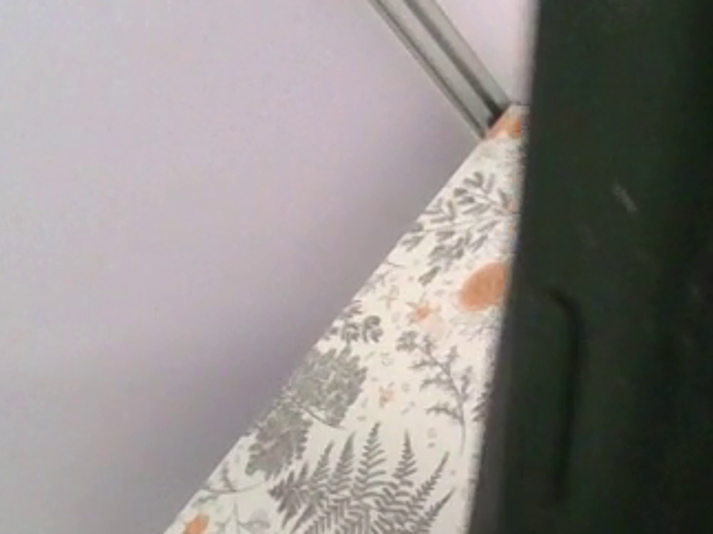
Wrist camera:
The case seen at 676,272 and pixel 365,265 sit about 734 millimeters from each other.
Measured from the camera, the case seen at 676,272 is 42 millimeters away.
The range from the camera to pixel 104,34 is 662 millimeters.
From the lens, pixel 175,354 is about 720 millimeters away.
